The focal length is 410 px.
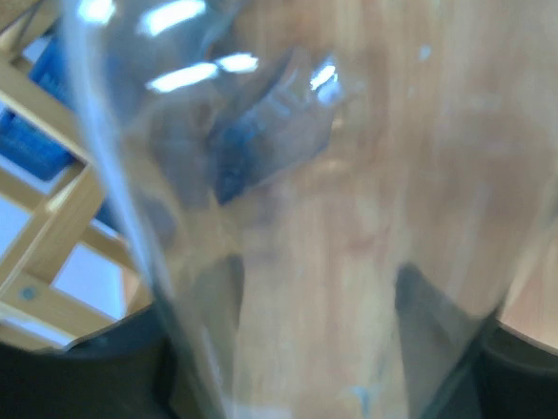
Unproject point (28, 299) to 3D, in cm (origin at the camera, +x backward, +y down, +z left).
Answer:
(-24.0, 4.9, 13.7)

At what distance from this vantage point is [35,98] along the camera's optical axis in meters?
0.265

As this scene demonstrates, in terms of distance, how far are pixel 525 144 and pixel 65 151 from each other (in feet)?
1.184

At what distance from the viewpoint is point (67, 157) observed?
377 mm

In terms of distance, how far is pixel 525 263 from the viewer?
26.8 cm

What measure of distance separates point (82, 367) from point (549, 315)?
0.302 meters

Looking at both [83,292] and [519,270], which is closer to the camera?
[519,270]

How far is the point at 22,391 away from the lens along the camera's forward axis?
46 mm

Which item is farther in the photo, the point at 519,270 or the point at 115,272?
the point at 115,272

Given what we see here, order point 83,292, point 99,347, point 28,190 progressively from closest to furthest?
point 99,347 < point 28,190 < point 83,292

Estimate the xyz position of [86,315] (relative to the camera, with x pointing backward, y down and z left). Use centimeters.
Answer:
(-26.0, 6.4, 11.5)

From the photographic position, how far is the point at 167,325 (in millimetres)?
89

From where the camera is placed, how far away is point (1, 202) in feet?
1.831

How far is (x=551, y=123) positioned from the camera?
0.242m

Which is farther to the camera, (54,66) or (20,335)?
(20,335)

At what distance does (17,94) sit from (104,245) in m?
0.164

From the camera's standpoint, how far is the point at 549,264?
25.8 centimetres

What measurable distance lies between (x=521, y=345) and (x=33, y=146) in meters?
0.395

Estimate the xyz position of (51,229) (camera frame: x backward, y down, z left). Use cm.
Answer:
(-27.1, 1.3, 14.0)

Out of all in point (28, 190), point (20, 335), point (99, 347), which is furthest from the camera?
point (28, 190)

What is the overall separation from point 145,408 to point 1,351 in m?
0.030

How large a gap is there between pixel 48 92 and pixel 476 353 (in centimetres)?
28.5

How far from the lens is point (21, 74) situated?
0.260 meters
